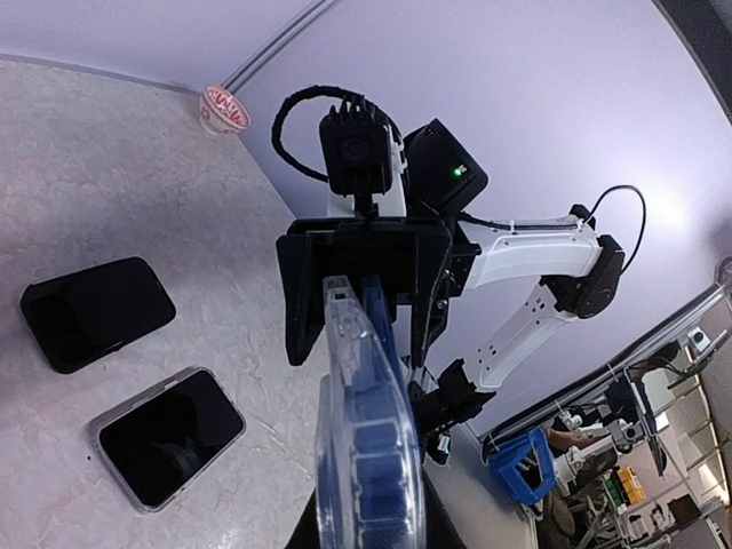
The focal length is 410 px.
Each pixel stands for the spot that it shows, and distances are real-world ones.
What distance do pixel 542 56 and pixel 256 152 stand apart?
2.136 feet

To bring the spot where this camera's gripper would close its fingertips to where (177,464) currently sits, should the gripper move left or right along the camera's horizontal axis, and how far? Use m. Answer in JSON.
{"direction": "left", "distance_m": 0.151}

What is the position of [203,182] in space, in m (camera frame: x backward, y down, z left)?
(-0.565, -0.140, 0.248)

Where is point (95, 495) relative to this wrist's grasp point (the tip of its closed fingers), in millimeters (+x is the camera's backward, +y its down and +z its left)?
(-109, 100, 187)

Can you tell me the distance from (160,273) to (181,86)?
1.736 feet

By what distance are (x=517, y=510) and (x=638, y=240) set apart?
2.239 feet

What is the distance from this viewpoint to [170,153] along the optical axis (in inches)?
20.88

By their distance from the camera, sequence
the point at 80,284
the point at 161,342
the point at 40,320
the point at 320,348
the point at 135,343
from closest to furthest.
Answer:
the point at 40,320 < the point at 80,284 < the point at 135,343 < the point at 161,342 < the point at 320,348

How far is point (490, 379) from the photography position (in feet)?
1.982

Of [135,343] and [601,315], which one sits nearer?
[135,343]

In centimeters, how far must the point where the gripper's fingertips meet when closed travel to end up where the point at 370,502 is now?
4.4

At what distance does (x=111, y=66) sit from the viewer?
0.511 m

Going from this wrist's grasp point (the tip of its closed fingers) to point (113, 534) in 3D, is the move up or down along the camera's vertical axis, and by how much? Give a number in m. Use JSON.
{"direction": "down", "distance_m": 0.125}

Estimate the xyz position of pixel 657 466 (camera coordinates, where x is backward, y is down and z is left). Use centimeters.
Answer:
(-80.3, 51.1, -77.6)

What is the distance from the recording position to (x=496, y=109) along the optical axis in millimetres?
729

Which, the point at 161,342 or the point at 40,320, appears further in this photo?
the point at 161,342

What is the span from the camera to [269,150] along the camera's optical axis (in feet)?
2.801

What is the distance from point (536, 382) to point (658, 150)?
1.889ft

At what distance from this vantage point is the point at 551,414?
822mm

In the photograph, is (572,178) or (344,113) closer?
(344,113)

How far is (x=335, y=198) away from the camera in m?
0.252

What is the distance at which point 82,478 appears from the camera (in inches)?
8.01

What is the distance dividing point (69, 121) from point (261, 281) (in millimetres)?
339

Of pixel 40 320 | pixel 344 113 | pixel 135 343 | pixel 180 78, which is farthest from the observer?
pixel 180 78

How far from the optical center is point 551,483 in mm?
827

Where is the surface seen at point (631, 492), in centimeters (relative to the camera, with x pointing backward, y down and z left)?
(-292.5, 209.9, -255.8)

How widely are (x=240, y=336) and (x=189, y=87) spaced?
1.959 ft
